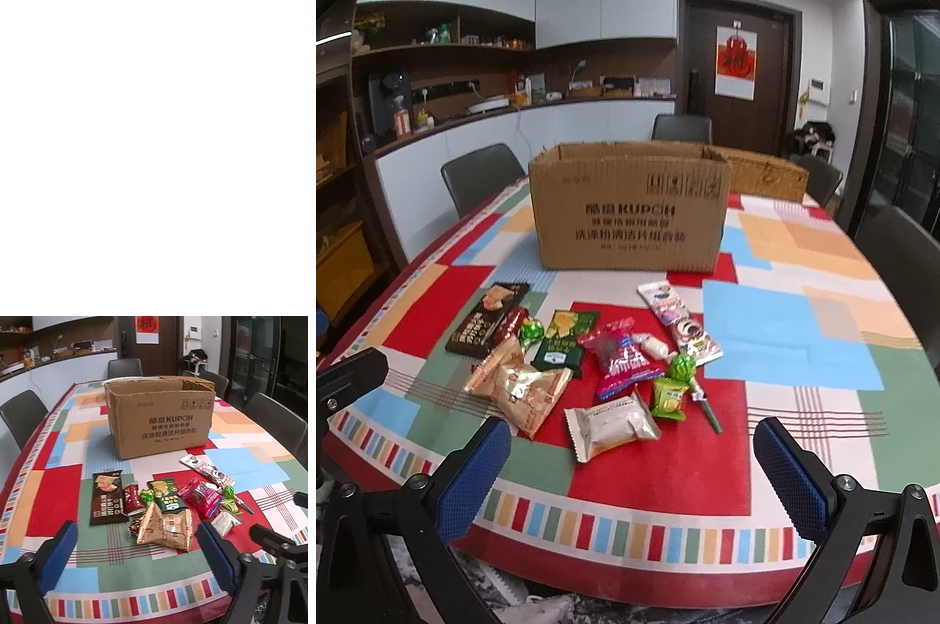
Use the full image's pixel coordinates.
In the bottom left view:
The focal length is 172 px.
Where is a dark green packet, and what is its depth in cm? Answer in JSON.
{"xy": [165, 495], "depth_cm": 30.0}
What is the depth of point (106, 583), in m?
0.199
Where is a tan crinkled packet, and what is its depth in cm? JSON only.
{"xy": [165, 530], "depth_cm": 22.5}
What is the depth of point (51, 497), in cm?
31.5
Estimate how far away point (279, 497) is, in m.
0.290
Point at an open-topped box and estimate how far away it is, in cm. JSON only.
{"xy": [158, 417], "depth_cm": 34.1}
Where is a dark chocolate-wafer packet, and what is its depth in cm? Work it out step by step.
Position in the image: (107, 500)
Opposite edges: (91, 500), (123, 496)
Apparent size = √((123 − 91)² + (500 − 496)²) = 32 px
Actual size ≈ 5.7 cm
Distance = focal length × actual size / apparent size = 172 × 5.7 / 32 = 30.6 cm
